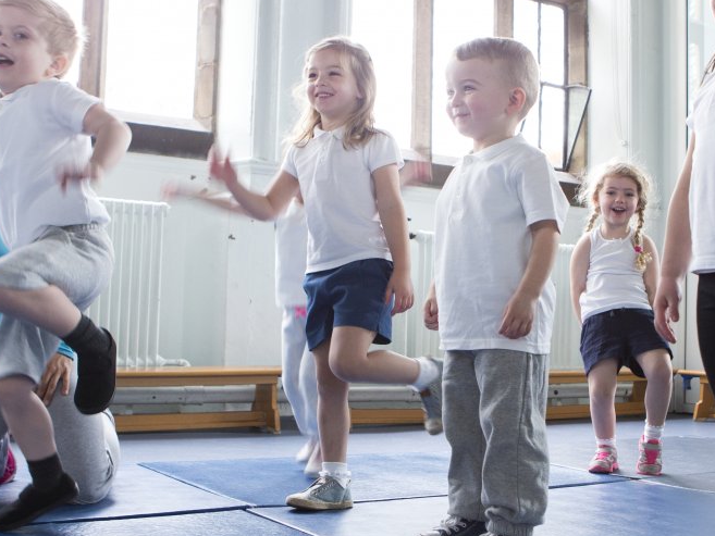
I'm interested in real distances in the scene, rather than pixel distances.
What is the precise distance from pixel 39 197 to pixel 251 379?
7.99ft

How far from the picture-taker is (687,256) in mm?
1608

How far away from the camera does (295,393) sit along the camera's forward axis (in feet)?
10.4

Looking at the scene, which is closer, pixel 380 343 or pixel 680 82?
pixel 380 343

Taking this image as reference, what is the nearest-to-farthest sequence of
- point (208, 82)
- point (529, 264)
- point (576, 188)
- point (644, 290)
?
point (529, 264) < point (644, 290) < point (208, 82) < point (576, 188)

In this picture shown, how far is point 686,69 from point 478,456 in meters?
4.91

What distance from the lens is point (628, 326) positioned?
3.25 meters

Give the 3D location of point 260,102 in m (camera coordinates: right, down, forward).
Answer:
(-0.47, -0.82, 4.85)

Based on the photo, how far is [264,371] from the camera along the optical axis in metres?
4.35

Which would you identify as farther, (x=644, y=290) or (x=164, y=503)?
(x=644, y=290)

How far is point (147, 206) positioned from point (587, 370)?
2226 mm

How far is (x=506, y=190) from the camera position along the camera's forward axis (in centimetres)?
185

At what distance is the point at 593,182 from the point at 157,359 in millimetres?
2164

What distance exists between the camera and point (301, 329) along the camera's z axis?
3073 millimetres

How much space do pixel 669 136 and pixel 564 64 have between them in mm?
872

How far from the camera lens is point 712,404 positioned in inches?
211

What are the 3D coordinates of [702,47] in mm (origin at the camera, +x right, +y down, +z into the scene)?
(2199, -1412, 5957)

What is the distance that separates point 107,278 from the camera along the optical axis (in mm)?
2131

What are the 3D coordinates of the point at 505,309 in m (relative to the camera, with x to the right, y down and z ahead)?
(0.27, 0.08, 1.75)

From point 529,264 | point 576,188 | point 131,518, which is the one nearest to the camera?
point 529,264

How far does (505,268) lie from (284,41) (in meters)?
3.31

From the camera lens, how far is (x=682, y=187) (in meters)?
1.64
